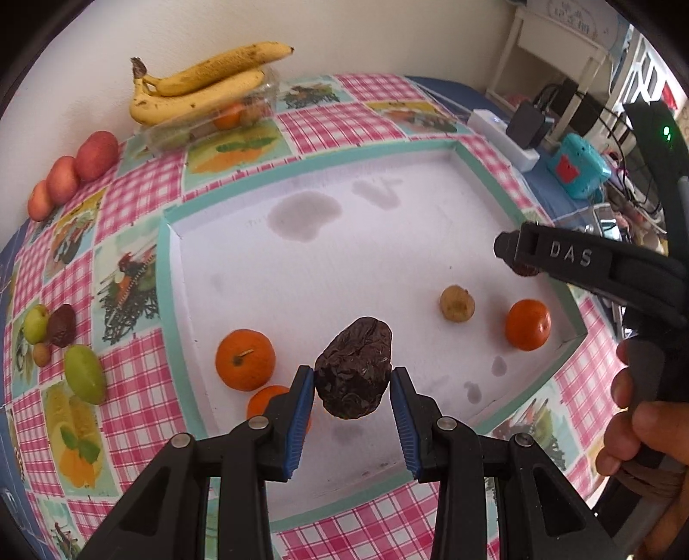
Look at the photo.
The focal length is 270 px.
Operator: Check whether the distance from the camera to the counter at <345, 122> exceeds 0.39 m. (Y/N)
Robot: N
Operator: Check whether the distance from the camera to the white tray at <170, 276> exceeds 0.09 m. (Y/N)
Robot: Y
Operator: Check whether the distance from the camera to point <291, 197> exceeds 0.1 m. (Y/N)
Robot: Y
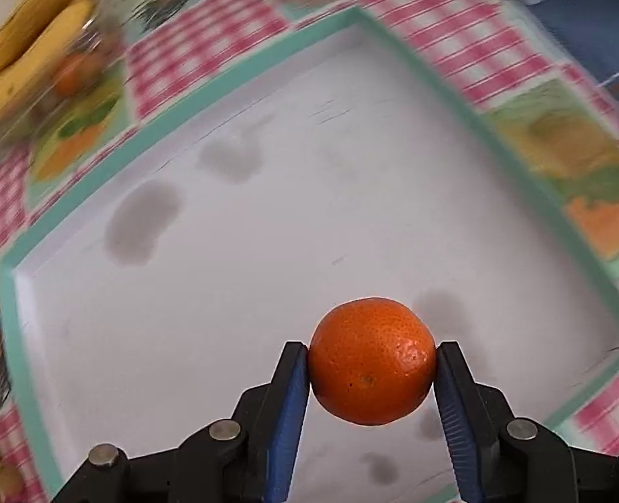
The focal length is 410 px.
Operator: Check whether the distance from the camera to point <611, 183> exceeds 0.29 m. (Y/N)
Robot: N
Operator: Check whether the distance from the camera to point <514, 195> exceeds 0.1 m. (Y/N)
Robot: Y
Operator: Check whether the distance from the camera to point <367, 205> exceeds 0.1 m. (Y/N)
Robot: Y
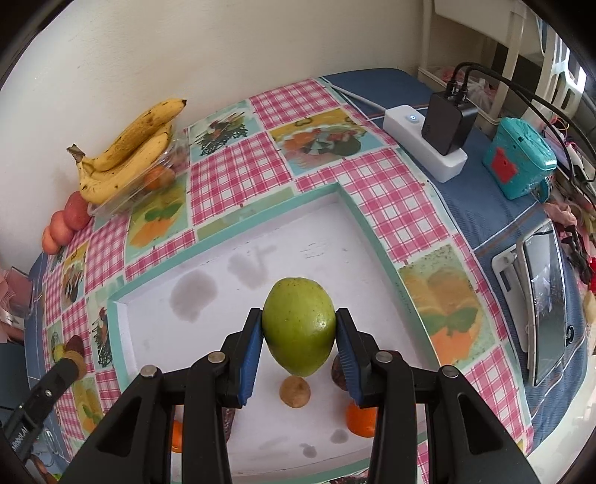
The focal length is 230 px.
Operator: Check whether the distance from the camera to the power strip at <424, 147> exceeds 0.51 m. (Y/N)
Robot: N
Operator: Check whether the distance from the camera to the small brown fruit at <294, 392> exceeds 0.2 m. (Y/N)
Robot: N
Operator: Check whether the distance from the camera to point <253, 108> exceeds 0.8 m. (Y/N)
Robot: N
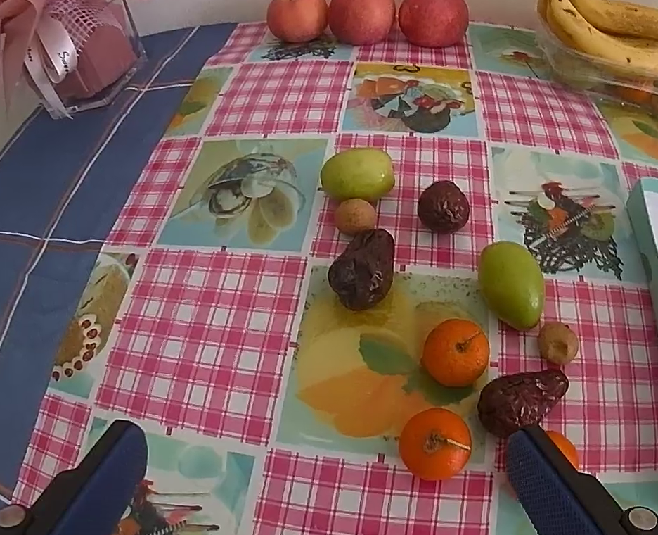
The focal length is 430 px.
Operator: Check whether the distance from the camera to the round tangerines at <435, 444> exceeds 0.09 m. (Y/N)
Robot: Y
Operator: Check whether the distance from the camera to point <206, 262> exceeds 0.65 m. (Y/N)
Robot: N
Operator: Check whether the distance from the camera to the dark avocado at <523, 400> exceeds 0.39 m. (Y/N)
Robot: N
